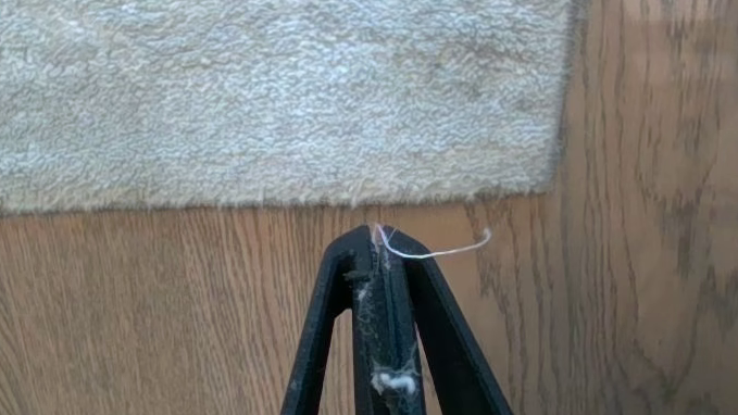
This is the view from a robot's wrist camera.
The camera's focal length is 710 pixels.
In this image, which is closer: the spot at [530, 392] or the spot at [89, 181]?
The spot at [89, 181].
Which is nearest the camera out of the spot at [159, 85] and the spot at [284, 338]?
The spot at [159, 85].
What distance separates the spot at [100, 179] from the camera in meters?
0.427 metres.
Please estimate how far the spot at [212, 124] lies from the spot at [89, 181]. Measure in meters.
0.086 metres.
Tell me how far into the scene the spot at [212, 124] sits, measured from the camera. Measure in meters.
0.418 metres.
How far does the spot at [284, 338] sit from the spot at [100, 179] in meters?
0.159 metres.
